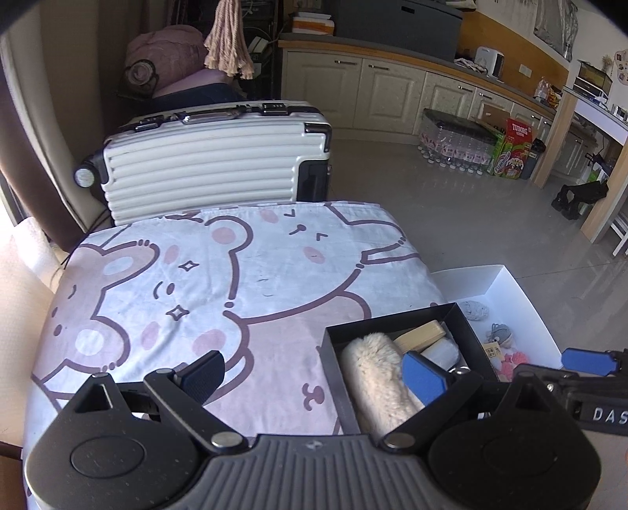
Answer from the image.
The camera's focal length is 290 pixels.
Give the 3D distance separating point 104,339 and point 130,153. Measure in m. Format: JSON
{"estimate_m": 0.344}
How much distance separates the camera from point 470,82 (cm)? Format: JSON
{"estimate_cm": 114.6}
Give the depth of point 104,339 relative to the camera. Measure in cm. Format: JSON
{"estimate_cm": 36.8}
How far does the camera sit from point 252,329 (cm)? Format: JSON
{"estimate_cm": 40.8}
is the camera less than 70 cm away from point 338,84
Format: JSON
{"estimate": false}
